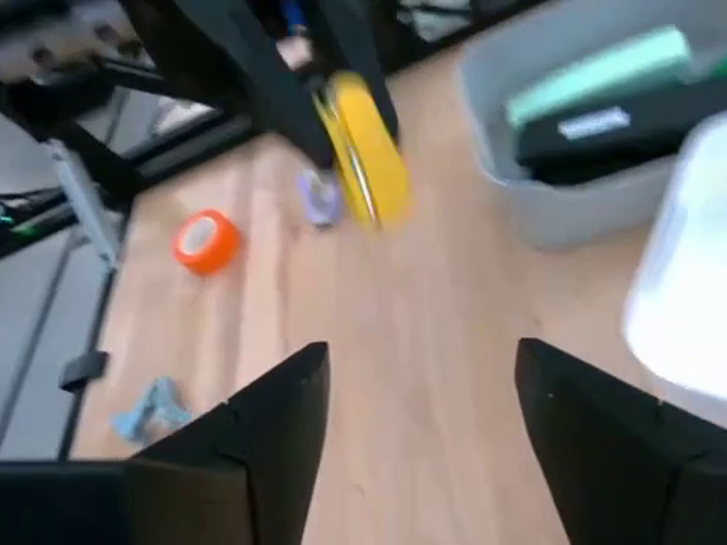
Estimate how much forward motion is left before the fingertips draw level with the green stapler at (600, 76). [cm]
Roughly 24.5cm

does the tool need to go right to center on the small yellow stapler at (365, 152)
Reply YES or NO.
NO

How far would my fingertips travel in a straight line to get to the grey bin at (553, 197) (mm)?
Roughly 197mm

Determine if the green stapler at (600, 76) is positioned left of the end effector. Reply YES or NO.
NO

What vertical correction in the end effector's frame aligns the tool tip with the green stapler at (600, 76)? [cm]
Up 6.6cm

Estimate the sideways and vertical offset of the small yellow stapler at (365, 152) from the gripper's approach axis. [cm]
Left 1.3cm; up 4.0cm

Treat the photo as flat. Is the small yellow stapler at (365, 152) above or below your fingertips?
Above

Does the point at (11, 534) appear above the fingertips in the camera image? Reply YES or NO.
NO

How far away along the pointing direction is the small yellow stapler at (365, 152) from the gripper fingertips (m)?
Roughly 0.039m

